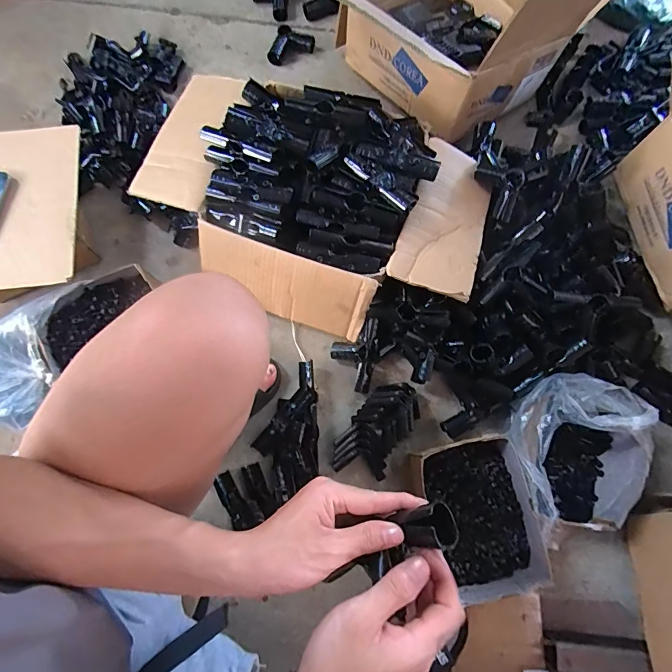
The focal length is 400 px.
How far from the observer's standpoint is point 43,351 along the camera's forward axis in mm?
648

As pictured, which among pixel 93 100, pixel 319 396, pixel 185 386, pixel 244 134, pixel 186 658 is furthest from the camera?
pixel 93 100

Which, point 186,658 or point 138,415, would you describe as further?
point 186,658

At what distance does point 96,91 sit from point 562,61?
95.7 cm

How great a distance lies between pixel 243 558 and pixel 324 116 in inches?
24.19

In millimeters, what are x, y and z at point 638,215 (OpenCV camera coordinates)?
(567, -227, 756)

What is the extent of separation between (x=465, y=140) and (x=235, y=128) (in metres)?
0.432

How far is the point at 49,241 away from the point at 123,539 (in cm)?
56.1

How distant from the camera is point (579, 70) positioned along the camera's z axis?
0.813 meters

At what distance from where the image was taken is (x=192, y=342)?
0.278m

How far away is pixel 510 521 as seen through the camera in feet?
1.998

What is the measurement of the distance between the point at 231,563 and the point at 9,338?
0.559 m

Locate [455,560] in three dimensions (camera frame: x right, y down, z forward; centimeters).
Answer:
(17.8, 33.3, 59.8)

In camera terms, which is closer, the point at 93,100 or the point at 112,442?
the point at 112,442

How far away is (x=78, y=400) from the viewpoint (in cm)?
30.4

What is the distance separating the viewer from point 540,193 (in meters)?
0.692

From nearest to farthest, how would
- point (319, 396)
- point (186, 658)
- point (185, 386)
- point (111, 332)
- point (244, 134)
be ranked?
point (185, 386) < point (111, 332) < point (186, 658) < point (244, 134) < point (319, 396)

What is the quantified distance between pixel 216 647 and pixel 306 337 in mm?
452

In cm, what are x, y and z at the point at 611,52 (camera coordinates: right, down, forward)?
(60.1, -61.8, 87.8)

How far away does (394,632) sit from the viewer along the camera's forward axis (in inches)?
11.37

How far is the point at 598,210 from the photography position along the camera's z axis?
0.647 m

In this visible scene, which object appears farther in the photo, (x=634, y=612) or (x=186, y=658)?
(x=634, y=612)

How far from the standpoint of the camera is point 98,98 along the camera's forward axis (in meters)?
0.824
